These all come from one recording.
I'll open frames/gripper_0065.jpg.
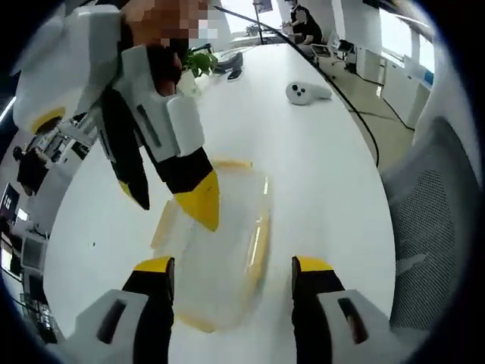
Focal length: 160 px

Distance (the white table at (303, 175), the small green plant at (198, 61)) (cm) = 54.1
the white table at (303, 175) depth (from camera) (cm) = 24.4
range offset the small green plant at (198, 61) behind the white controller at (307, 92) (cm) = 11.2
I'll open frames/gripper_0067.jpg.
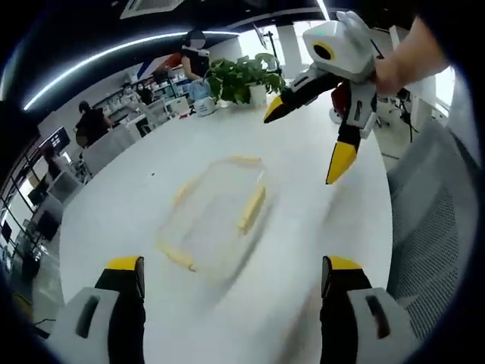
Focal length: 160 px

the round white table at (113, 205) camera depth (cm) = 37.7
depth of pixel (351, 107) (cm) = 13.0
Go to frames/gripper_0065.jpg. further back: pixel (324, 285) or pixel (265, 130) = pixel (265, 130)
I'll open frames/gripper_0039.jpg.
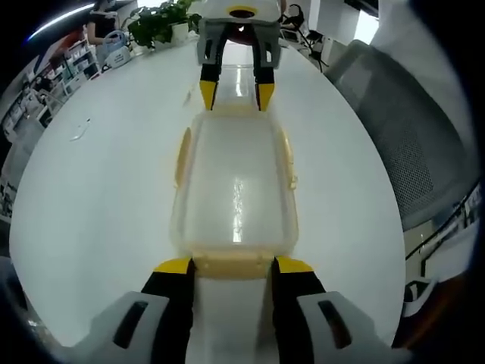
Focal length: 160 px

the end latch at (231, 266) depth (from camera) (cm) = 11.1
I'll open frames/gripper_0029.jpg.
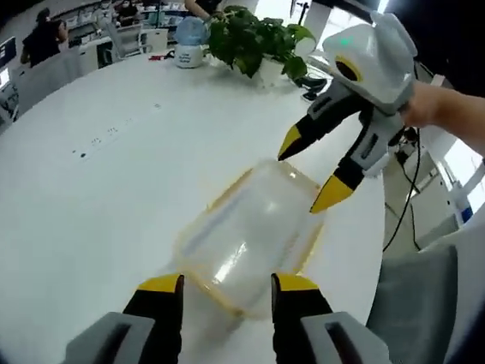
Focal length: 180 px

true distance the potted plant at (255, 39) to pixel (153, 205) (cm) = 50.6
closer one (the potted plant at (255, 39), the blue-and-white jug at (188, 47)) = potted plant
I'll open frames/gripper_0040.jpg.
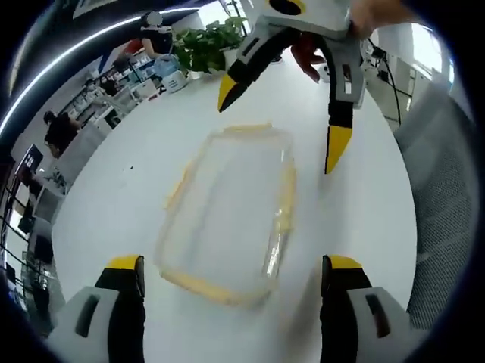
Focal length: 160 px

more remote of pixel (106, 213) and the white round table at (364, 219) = pixel (106, 213)
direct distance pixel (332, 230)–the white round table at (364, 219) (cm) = 4.9
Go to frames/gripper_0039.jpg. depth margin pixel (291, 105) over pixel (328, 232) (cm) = 9.1
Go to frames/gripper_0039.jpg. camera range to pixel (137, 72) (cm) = 33.7
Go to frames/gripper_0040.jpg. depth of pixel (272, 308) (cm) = 12.8
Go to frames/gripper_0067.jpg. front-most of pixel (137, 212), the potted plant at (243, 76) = pixel (137, 212)
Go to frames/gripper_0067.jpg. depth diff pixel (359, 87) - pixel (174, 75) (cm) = -366.3
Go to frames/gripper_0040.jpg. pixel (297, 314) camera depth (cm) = 11.6
